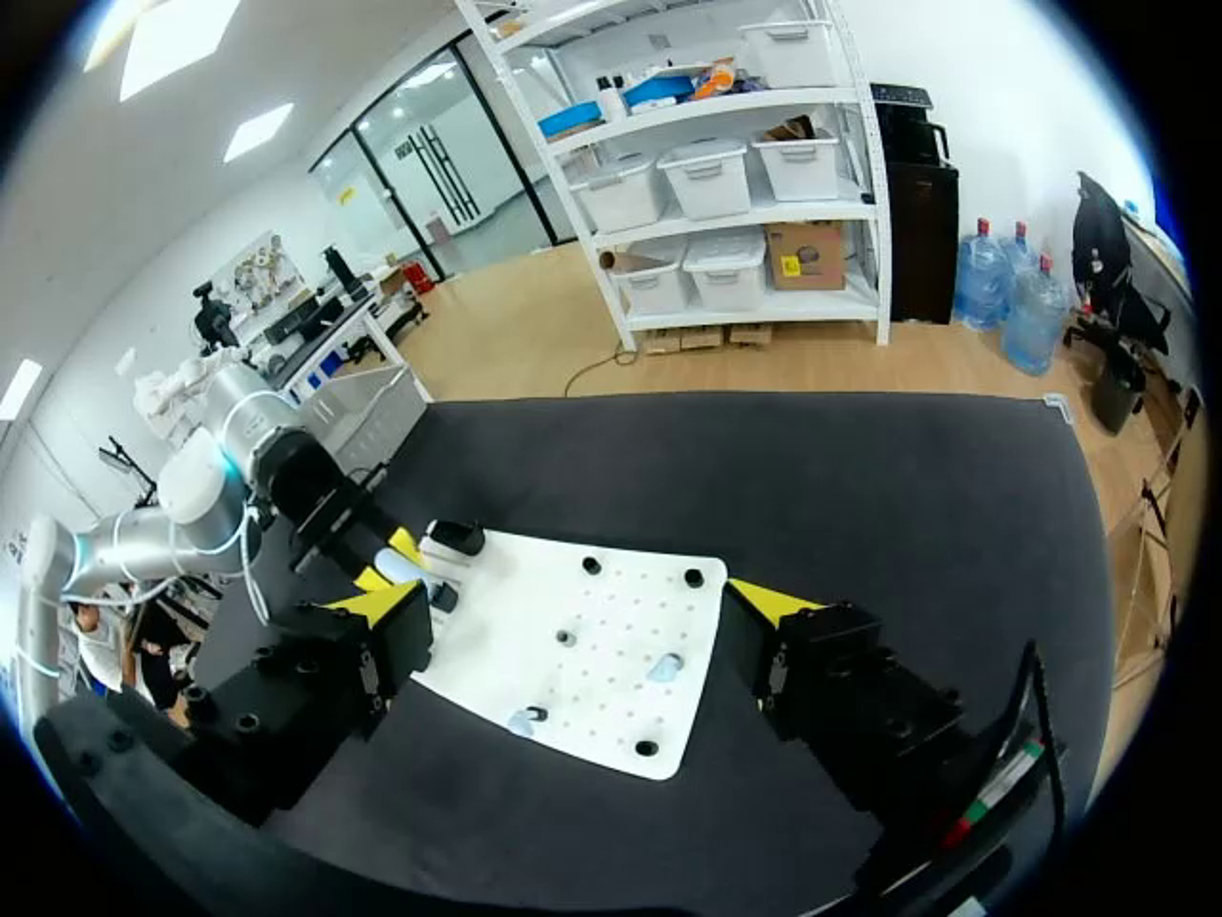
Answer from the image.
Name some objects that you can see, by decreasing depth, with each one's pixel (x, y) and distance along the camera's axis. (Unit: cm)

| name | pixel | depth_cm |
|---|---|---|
| cardboard box | [659, 342] | 177.1 |
| cardboard box | [697, 337] | 167.8 |
| cardboard box | [747, 333] | 155.6 |
| white plastic storage bin | [665, 289] | 154.3 |
| white plastic storage bin | [728, 272] | 133.8 |
| cardboard box | [802, 256] | 128.6 |
| white metal shelf | [858, 300] | 126.1 |
| white plastic storage bin | [627, 191] | 122.0 |
| white plastic storage bin | [707, 178] | 105.5 |
| white plastic storage bin | [797, 169] | 96.3 |
| white metal shelf | [848, 205] | 95.9 |
| white perforated board | [594, 654] | 25.3 |

